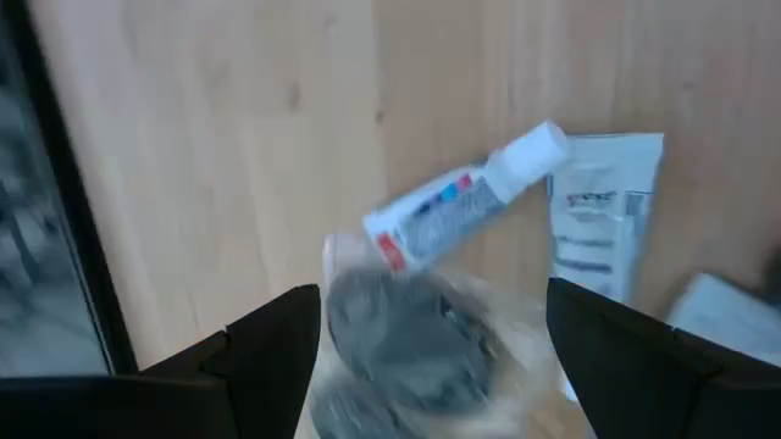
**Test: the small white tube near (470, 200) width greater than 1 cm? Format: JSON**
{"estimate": true}

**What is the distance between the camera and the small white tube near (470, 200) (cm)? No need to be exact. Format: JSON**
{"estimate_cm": 15}

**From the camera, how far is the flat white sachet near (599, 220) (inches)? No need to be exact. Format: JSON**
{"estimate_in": 5}

